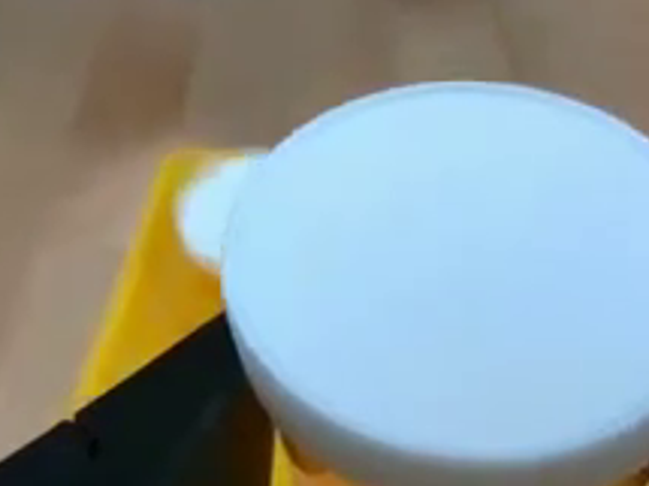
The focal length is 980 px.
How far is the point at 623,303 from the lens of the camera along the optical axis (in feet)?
0.260

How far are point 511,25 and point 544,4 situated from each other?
26mm

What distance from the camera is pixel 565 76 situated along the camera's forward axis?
16.62 inches

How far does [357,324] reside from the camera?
80 millimetres

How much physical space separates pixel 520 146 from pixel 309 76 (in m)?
0.344

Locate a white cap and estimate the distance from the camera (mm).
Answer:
(478, 315), 79 mm

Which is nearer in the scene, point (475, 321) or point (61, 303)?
point (475, 321)

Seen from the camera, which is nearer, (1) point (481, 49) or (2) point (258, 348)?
(2) point (258, 348)

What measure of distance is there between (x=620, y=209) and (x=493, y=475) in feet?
0.091

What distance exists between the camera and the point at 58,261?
1.158 feet

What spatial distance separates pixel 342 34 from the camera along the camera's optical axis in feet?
1.485

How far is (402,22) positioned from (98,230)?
0.184 m

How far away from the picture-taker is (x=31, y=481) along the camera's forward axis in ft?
0.222

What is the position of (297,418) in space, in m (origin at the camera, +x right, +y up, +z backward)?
(-0.002, -0.014, -0.077)

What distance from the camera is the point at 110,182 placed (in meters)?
0.382

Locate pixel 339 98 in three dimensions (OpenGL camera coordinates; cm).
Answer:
(0.7, 6.2, -41.7)

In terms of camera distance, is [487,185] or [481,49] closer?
[487,185]

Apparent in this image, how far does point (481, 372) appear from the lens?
2.99 inches
